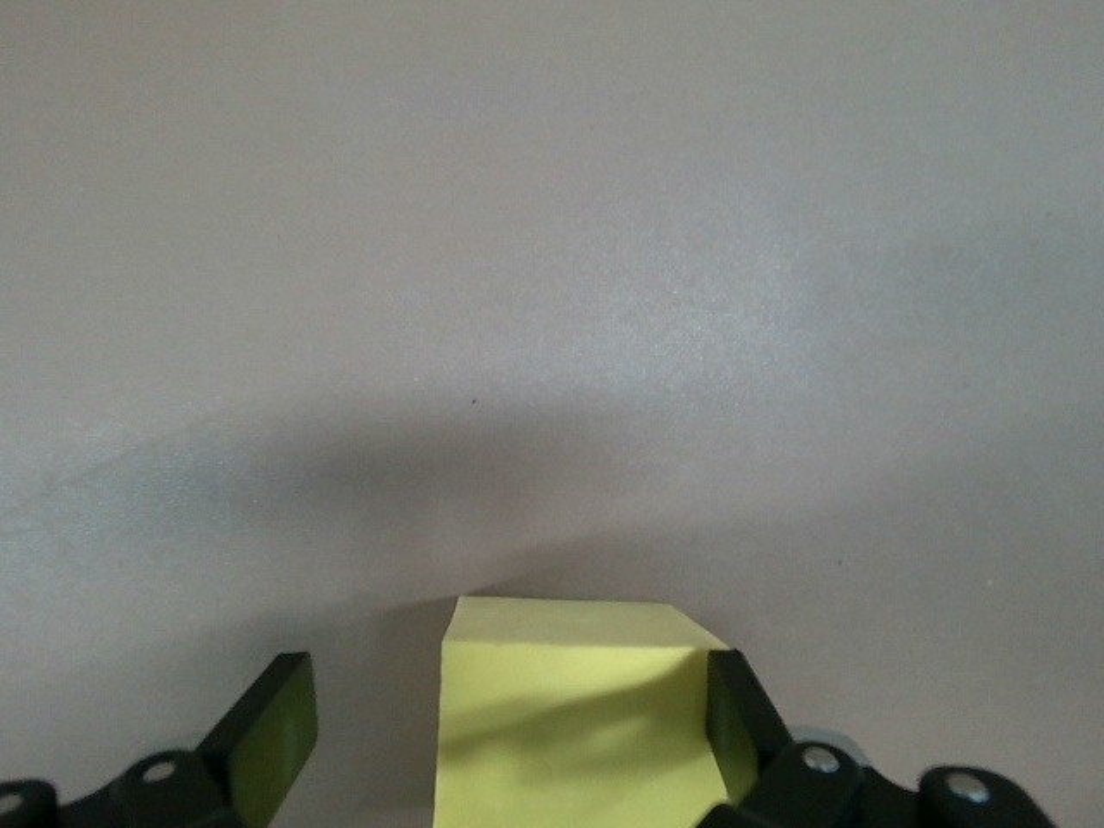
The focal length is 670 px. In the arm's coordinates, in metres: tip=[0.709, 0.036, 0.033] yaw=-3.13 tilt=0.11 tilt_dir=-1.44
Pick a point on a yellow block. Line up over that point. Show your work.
Yellow block: at (578, 716)
Going straight down, the gripper lands at: (512, 659)
Offset right in the picture ≈ 0.016 m
Offset up in the picture ≈ -0.007 m
Picture right, in the arm's axes = (cos(yaw), sin(yaw)) = (cos(-3.13), sin(-3.13)) = (-1.000, -0.012)
Picture up, in the arm's axes = (-sin(yaw), cos(yaw)) = (0.012, -1.000)
Move = offset right × picture right + offset up × picture up = 0.016 × (-1.000, -0.012) + (-0.007) × (0.012, -1.000) = (-0.016, 0.007) m
Target = tip + move = (0.709, 0.036) + (-0.016, 0.007) = (0.693, 0.043) m
Distance to move = √((-0.016)² + 0.007²) = 0.017 m
Lined up before moving (within 0.02 m)? 0.017 < 0.02, so yes
